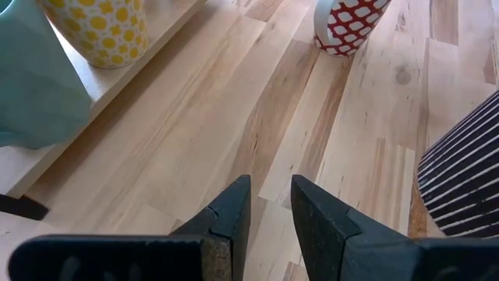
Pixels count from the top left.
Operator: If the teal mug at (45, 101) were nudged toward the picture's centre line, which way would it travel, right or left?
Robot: right
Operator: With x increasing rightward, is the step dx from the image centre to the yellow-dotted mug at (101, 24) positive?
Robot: no
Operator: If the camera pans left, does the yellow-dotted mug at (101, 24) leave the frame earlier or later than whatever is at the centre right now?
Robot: later
